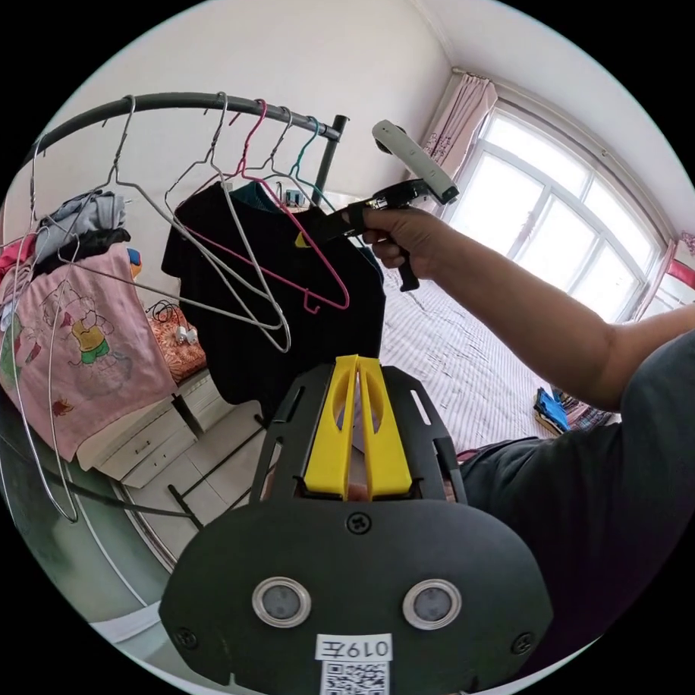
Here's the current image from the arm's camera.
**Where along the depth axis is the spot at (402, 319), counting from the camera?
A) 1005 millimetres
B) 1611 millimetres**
B

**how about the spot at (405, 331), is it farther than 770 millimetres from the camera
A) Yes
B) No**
A

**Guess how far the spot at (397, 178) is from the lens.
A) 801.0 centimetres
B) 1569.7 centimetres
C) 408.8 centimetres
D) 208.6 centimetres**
D

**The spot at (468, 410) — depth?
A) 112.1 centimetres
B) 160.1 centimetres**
A

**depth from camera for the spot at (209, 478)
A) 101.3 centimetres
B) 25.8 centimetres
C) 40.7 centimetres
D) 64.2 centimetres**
A

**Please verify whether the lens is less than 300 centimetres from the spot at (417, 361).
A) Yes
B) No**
A

